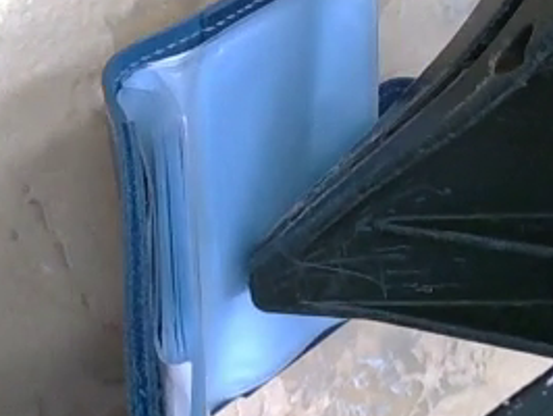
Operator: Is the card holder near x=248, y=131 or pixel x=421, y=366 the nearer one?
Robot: That's the card holder near x=248, y=131.
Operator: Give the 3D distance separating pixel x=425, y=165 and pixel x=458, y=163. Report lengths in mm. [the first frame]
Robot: Somewhere around 6 mm.
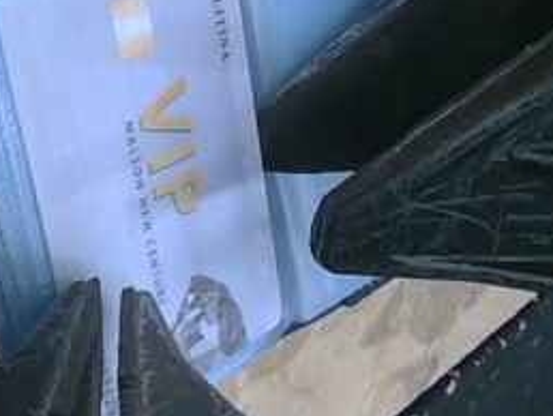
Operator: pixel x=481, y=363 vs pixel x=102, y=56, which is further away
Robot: pixel x=481, y=363
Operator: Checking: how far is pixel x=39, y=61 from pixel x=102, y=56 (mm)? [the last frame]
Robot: It comes to 13 mm.
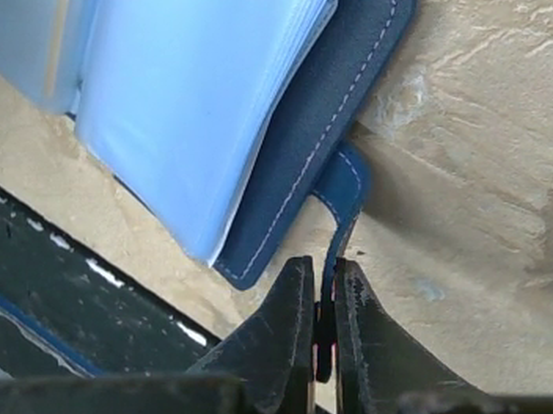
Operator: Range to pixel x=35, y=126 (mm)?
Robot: Close to 228 mm.
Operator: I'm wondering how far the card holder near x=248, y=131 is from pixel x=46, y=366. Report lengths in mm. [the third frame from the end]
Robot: The distance is about 68 mm.
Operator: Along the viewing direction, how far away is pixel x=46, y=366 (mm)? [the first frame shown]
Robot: I'd say 176 mm.
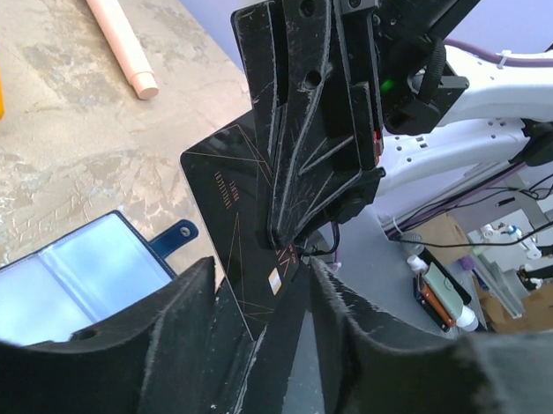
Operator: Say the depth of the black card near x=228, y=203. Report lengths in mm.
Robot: Close to 129 mm.
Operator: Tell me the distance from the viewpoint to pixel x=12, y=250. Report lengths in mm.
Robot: It's about 236 mm away.
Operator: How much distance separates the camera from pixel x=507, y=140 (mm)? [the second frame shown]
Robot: It's about 140 mm away.
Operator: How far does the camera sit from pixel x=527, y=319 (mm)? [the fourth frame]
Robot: Close to 2388 mm.
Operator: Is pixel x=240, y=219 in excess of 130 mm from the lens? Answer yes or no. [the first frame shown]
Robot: yes
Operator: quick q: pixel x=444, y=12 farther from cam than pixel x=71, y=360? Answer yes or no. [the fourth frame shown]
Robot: yes
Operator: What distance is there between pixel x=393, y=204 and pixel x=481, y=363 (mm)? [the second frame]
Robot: About 162 mm apart.
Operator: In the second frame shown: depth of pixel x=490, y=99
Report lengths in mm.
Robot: Approximately 140 mm.
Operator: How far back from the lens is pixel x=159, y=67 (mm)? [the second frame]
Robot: It's 152 mm away.
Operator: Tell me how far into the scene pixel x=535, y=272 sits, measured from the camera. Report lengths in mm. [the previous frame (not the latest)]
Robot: Somewhere near 146 mm.
